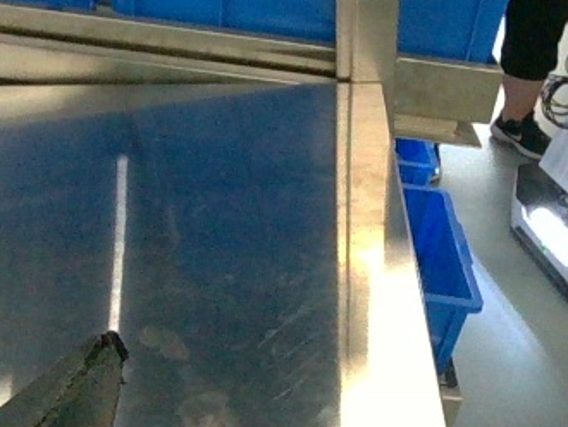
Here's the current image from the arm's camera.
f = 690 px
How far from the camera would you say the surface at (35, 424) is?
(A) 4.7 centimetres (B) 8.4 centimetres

(B) 8.4 centimetres

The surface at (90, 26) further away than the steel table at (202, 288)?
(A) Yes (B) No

(A) Yes

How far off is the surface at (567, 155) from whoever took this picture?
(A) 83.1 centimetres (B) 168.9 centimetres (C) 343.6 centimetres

(B) 168.9 centimetres

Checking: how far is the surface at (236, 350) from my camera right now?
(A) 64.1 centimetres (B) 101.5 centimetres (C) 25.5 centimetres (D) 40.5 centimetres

(D) 40.5 centimetres

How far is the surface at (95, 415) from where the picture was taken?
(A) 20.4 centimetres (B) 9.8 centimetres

(B) 9.8 centimetres

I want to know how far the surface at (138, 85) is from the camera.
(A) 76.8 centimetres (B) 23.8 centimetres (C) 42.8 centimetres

(A) 76.8 centimetres

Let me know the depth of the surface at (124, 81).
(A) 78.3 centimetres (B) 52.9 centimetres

(A) 78.3 centimetres

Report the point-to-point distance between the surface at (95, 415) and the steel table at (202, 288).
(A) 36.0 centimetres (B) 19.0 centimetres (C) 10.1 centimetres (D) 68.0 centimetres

(A) 36.0 centimetres

